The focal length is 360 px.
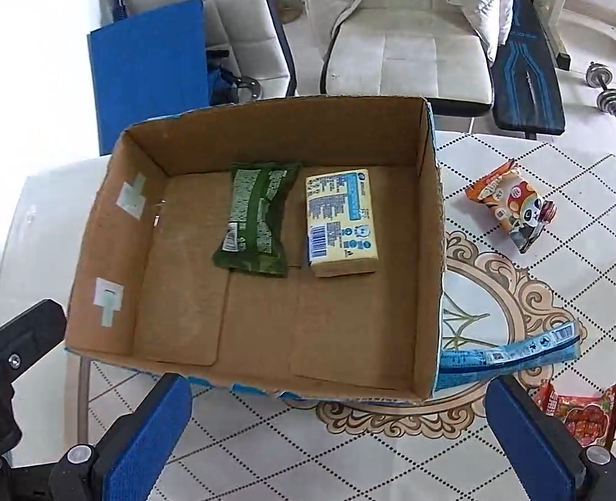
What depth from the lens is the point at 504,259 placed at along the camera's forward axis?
0.33 metres

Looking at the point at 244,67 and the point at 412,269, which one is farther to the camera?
the point at 244,67

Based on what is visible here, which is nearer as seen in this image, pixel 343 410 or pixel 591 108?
pixel 343 410

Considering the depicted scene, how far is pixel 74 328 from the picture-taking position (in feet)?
0.97

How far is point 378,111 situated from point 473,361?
246mm

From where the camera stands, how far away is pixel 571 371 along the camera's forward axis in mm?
281

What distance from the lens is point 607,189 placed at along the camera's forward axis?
325 millimetres

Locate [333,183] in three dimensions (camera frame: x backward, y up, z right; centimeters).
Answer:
(-33.9, 6.3, 2.3)

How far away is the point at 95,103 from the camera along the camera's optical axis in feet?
2.38

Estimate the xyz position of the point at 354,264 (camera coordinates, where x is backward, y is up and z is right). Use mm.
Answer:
(-325, -12, 42)

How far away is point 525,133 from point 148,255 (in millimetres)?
1245

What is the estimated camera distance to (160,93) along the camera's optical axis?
2.394ft

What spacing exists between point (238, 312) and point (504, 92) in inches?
47.41

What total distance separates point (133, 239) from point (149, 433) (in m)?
0.35

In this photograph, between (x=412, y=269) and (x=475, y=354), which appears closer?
(x=475, y=354)

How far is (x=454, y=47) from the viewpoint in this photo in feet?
2.59

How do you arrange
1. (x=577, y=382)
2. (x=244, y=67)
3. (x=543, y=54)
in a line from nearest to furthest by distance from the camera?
1. (x=577, y=382)
2. (x=244, y=67)
3. (x=543, y=54)

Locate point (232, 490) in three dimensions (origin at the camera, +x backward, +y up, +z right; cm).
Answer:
(-31.8, -25.3, -8.6)

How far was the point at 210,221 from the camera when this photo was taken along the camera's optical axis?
410 mm

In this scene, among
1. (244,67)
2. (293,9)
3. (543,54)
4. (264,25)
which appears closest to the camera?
(264,25)

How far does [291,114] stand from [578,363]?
15.13 inches

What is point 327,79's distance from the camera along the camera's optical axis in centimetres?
82.4

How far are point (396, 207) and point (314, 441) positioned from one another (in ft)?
0.82
